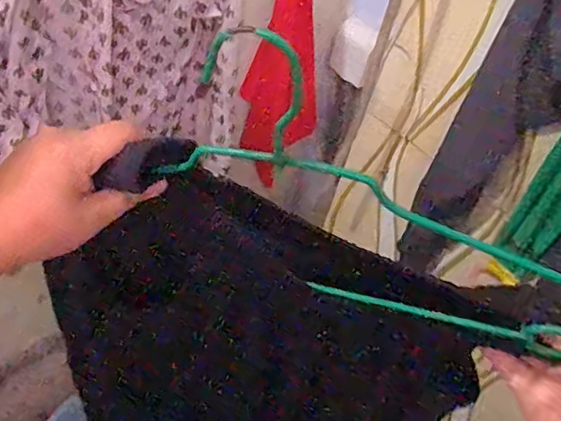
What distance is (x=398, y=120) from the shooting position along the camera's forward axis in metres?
1.047

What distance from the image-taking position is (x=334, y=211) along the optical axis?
1213 millimetres

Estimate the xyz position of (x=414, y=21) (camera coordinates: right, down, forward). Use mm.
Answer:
(222, -328, 930)

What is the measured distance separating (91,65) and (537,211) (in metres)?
0.679

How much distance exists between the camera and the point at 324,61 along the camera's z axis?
1.061 m

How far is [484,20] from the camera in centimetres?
84.7

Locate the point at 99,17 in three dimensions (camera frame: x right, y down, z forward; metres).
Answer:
(-0.253, -0.269, 0.684)

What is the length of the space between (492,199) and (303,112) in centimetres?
37.8

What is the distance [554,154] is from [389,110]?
32.2cm

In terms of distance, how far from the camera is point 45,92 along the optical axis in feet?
2.366

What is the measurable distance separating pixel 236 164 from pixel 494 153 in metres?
0.421

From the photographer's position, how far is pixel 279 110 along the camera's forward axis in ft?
3.536

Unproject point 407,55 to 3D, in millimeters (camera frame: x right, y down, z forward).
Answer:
(218, -281, 976)

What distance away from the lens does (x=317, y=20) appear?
1010mm

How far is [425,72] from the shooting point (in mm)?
957

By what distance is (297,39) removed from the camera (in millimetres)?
993

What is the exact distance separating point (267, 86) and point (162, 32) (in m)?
0.326
